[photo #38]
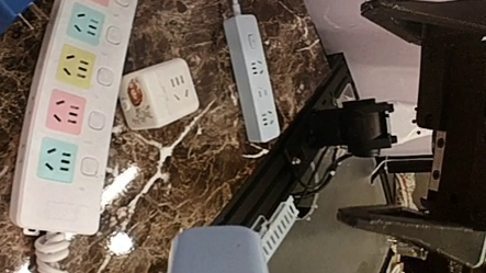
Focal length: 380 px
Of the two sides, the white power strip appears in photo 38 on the left.
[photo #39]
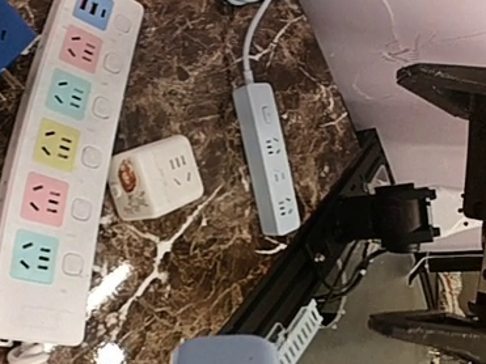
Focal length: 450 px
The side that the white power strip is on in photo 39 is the left.
